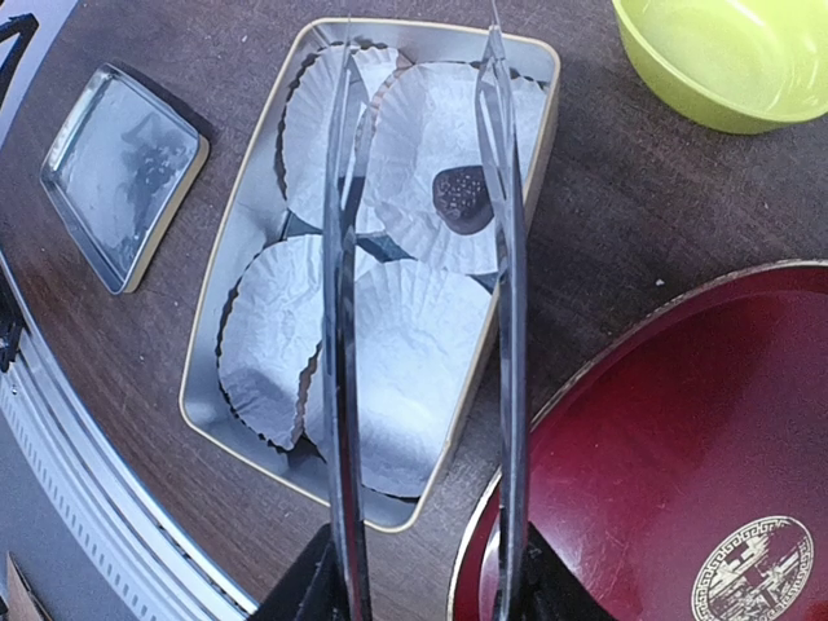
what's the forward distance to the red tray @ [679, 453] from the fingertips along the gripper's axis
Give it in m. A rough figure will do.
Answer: 0.06
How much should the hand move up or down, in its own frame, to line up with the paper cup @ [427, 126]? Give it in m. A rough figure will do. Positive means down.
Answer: -0.09
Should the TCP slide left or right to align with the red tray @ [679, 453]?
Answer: right
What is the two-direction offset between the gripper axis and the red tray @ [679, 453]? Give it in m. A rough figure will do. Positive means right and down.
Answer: 0.11, 0.03
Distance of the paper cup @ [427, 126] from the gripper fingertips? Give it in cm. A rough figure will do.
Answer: 17
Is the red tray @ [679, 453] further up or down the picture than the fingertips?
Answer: up
